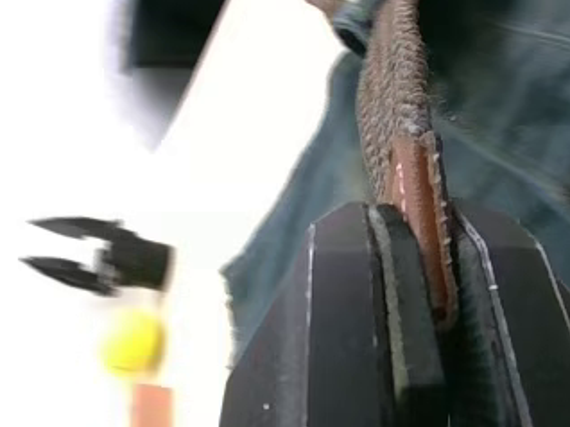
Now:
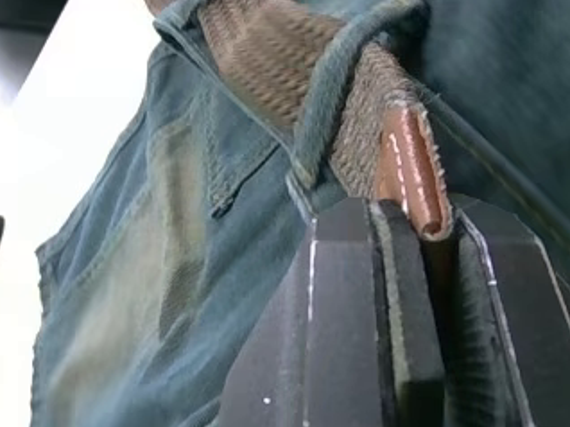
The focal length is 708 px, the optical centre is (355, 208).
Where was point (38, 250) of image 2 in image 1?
[223, 270]
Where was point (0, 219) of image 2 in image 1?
[168, 248]
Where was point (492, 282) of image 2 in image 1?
on the gripper
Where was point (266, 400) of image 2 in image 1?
on the gripper
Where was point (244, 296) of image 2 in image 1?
hidden
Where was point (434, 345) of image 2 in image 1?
on the gripper
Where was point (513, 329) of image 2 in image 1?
on the gripper
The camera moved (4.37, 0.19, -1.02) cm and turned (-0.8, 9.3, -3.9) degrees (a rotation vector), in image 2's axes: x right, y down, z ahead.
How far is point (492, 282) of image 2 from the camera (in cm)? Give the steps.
In image 1: it moves with the camera, so can't triangulate
Depth ≈ 7.0 cm
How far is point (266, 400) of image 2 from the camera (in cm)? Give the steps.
In image 1: it moves with the camera, so can't triangulate
Depth ≈ 6.2 cm
